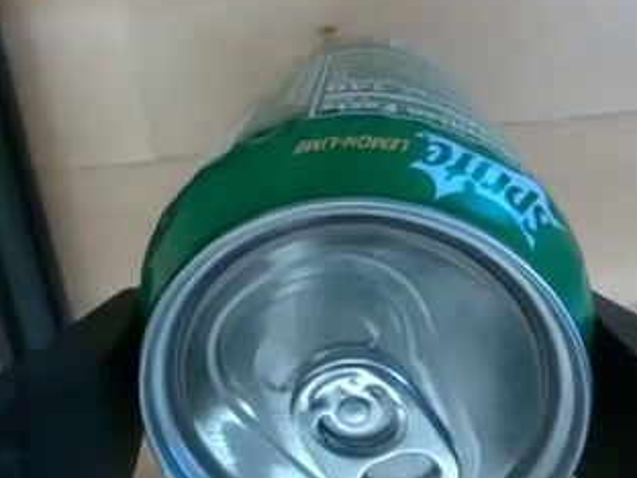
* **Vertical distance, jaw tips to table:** 9.0 centimeters
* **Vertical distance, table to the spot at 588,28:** 0.0 centimeters
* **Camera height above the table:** 18.7 centimeters
